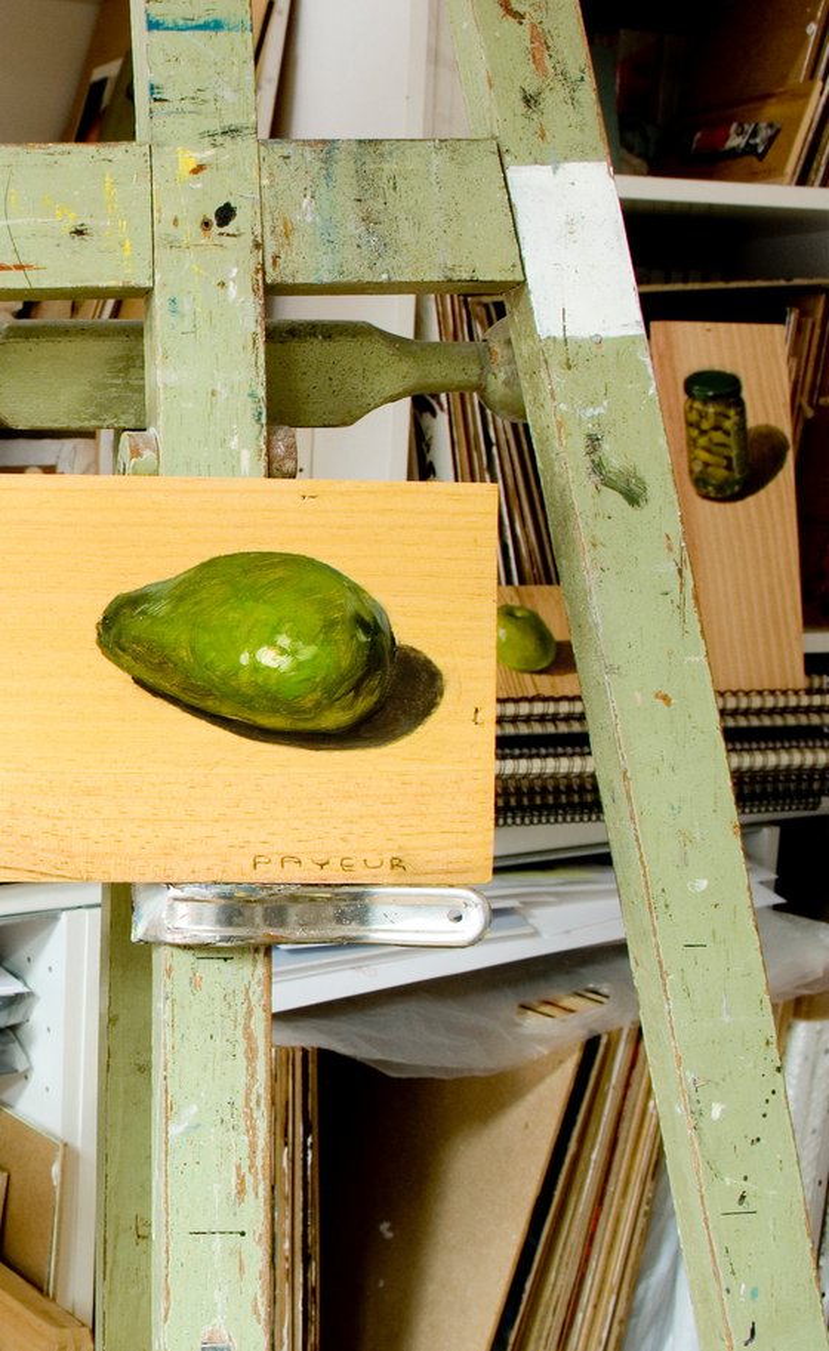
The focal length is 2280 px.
the depth at the wooden panel at 743,527 in cm? -> The wooden panel at 743,527 is at a depth of 132.9 cm.
What's the distance to the point at 244,172 from the camera position in cm? -> The scene depth at the point at 244,172 is 78.8 cm.
What's the spatial distance between the point at 244,172 and the wooden panel at 743,527 in cm? -> distance from the point at 244,172 to the wooden panel at 743,527 is roughly 60.3 cm
